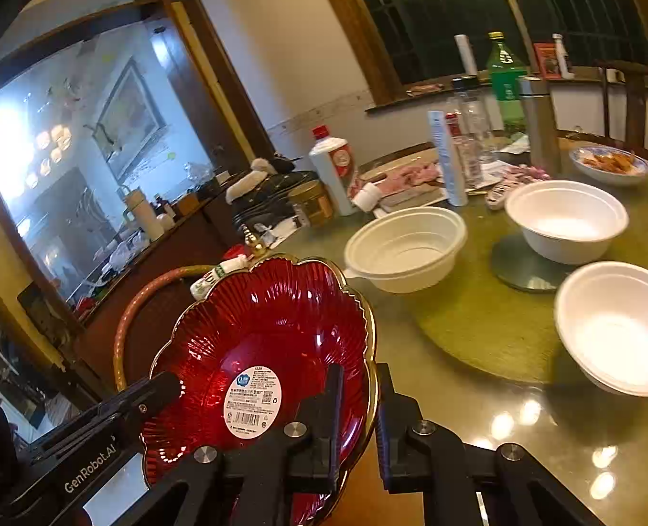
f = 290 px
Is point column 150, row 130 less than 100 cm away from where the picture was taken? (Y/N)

N

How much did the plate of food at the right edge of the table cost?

I can't tell its cost from the photo.

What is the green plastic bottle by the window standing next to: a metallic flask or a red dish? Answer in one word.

Flask

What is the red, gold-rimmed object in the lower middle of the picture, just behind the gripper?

A scalloped glass bowl

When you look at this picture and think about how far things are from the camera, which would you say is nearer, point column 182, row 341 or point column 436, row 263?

point column 182, row 341

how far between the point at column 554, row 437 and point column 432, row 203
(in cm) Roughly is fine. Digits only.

41

